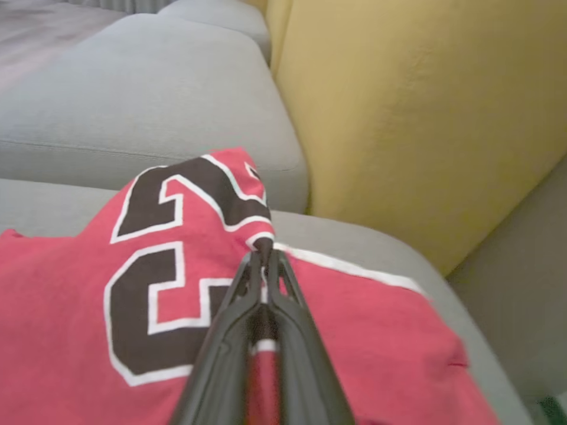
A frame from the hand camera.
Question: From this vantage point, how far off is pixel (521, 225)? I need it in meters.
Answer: 0.48 m.

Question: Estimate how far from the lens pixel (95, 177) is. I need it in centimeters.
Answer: 41 cm.

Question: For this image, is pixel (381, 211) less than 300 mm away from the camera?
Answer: No.

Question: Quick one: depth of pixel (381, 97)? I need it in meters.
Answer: 0.39 m.

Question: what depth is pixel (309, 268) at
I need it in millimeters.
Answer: 215 mm.

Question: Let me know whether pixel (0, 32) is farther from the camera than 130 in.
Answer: No.

